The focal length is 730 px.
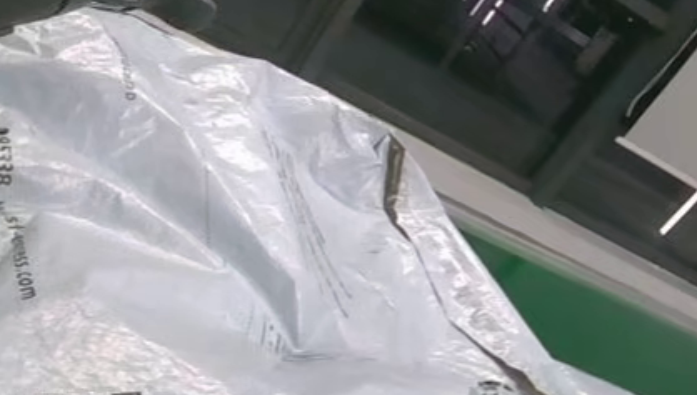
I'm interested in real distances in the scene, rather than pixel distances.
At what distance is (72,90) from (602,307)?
1025 millimetres

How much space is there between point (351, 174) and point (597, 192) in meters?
2.791

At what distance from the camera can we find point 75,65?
31.3cm

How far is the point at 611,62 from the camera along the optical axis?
2.843m

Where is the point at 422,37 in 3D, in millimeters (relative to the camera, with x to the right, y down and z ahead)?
(280, -621, 2794)

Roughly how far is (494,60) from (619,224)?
2.999 ft

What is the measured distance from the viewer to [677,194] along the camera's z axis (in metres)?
3.106

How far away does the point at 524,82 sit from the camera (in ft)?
9.480

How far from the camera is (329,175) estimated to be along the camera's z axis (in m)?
0.478

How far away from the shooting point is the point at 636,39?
2793 mm

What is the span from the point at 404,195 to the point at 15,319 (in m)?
0.354

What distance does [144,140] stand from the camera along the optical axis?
315 mm

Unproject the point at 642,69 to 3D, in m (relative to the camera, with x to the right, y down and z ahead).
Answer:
(1.100, -0.487, 2.787)

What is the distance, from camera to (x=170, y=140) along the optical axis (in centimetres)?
32.0

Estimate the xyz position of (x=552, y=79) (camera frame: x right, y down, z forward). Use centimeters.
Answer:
(79.2, -46.7, 288.0)

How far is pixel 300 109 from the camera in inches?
18.45
